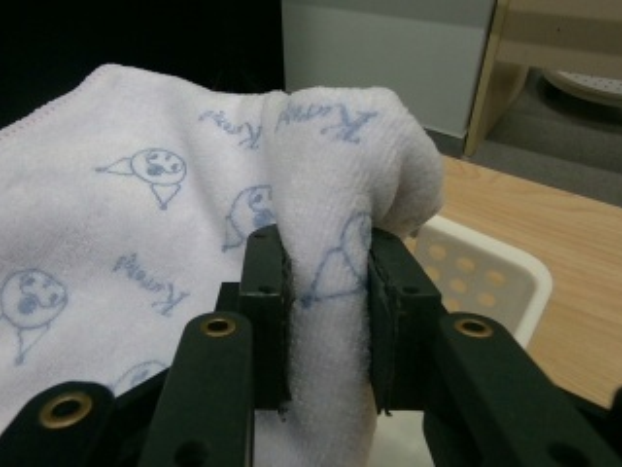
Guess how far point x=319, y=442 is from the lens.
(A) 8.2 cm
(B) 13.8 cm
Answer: (A) 8.2 cm
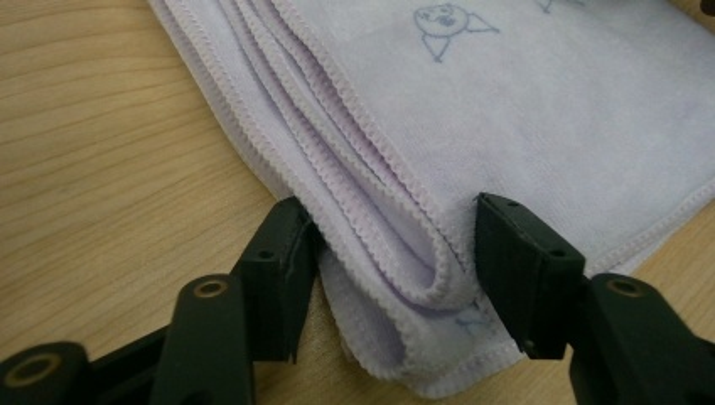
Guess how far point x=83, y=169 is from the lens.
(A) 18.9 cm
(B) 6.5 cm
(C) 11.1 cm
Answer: (C) 11.1 cm
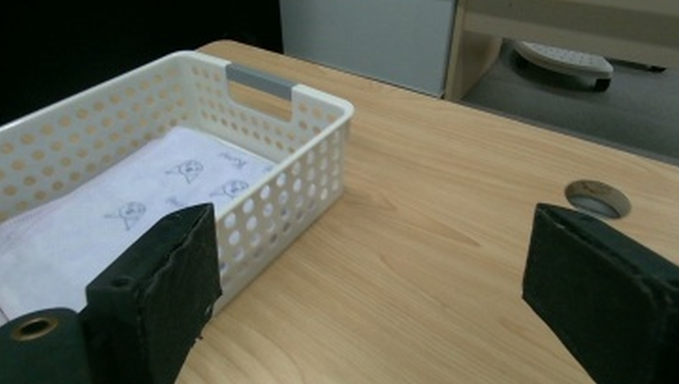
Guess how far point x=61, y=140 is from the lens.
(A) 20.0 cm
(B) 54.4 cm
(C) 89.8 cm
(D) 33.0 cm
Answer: (D) 33.0 cm
